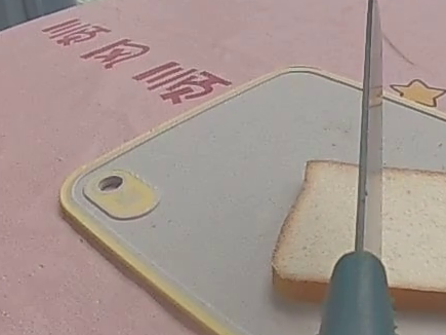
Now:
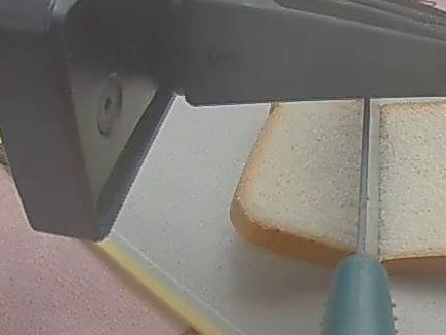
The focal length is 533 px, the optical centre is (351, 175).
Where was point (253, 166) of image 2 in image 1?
[290, 227]
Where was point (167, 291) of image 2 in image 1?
[220, 326]
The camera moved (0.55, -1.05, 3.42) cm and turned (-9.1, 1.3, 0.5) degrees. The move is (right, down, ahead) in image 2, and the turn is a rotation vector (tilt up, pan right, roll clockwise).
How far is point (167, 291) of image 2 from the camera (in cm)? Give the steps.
In image 1: (220, 326)
Lens distortion: too large to triangulate
Depth by eye ≈ 16.2 cm
